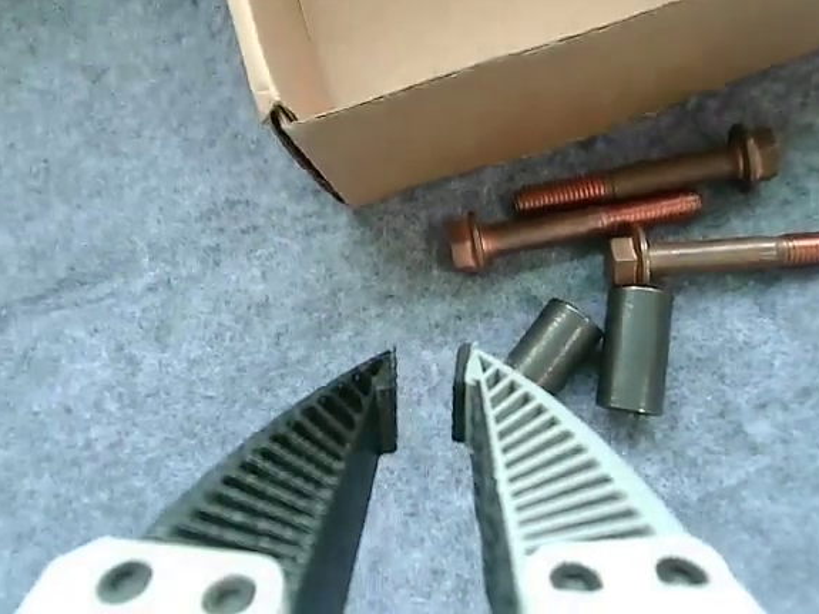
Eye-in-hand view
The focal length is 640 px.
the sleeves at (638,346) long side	3 cm
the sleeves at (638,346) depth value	17 cm
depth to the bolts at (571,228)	19 cm
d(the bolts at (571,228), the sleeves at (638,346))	4 cm
